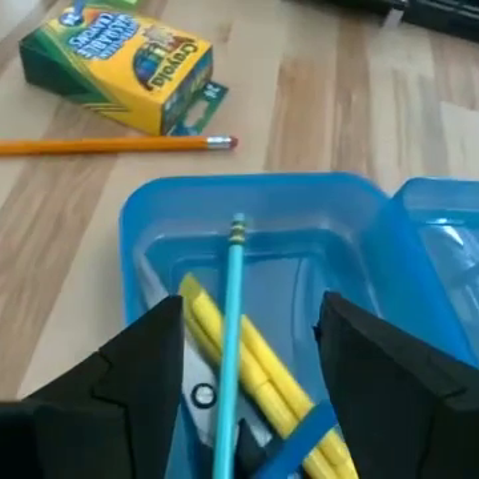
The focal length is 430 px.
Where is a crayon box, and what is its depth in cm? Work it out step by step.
Location: (120, 49)
Opposite edges: (35, 30), (195, 94)
Apparent span = sqrt((195 - 35)**2 + (94 - 30)**2) = 172 px
Actual span ~ 10.7 cm
Depth = focal length * actual span / apparent span = 430 * 10.7 / 172 = 26.8 cm
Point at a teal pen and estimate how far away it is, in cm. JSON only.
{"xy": [233, 313], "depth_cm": 19.6}
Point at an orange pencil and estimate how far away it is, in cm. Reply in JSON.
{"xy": [71, 147], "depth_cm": 25.3}
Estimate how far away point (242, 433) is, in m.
0.179
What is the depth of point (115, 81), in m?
0.254
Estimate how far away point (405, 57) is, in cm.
37.9
